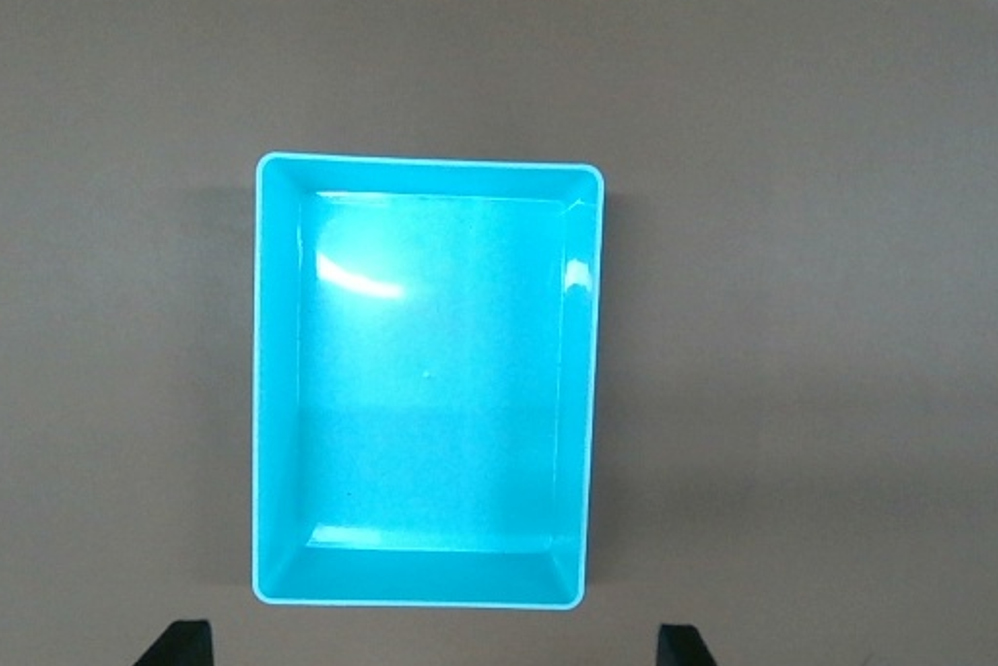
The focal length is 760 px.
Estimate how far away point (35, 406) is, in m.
0.62
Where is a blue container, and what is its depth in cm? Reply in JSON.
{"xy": [428, 377], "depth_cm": 63.5}
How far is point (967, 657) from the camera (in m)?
0.68
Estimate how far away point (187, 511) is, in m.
0.64
